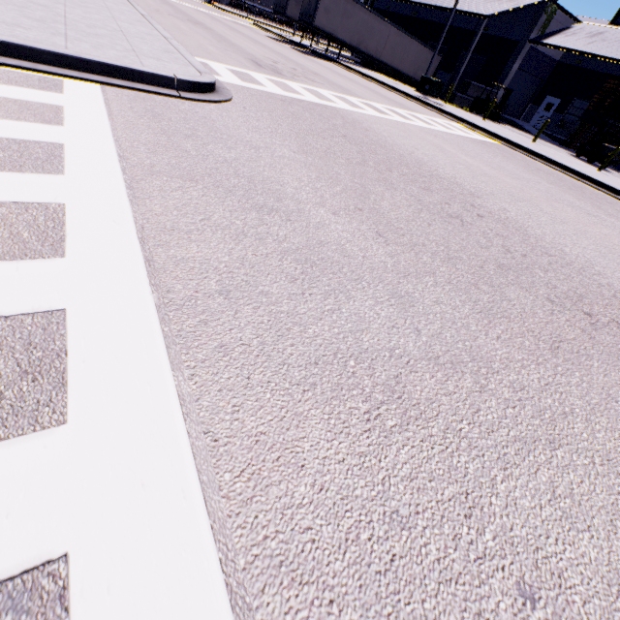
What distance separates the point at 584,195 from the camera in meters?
11.1

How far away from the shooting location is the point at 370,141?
26.4ft

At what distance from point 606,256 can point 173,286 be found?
26.4 feet

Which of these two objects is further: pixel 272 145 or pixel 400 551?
pixel 272 145

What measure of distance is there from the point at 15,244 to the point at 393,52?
124 ft

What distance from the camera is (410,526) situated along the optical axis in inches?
63.9

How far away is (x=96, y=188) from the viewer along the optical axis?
312 cm

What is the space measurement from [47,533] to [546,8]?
3922 centimetres

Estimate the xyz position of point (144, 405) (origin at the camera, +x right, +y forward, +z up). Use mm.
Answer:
(-910, 1708, -526)

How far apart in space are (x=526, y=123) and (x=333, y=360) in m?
39.7

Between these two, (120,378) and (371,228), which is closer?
(120,378)

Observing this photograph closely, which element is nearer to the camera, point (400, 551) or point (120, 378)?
point (400, 551)

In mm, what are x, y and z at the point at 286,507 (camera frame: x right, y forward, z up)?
(-118, 1535, -976)

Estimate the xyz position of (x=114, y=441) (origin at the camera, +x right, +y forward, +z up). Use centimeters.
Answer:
(-97, 154, -65)

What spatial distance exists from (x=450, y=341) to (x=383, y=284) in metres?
0.87

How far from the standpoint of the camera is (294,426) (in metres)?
1.85

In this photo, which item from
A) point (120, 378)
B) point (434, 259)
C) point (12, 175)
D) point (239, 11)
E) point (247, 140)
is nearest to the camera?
point (120, 378)

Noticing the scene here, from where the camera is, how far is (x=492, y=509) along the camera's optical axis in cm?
181

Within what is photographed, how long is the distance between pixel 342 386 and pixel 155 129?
487cm

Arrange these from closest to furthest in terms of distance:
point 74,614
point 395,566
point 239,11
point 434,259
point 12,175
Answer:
1. point 74,614
2. point 395,566
3. point 12,175
4. point 434,259
5. point 239,11

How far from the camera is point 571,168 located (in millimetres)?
13930

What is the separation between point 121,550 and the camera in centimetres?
127

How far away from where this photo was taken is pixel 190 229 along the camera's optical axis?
9.99ft
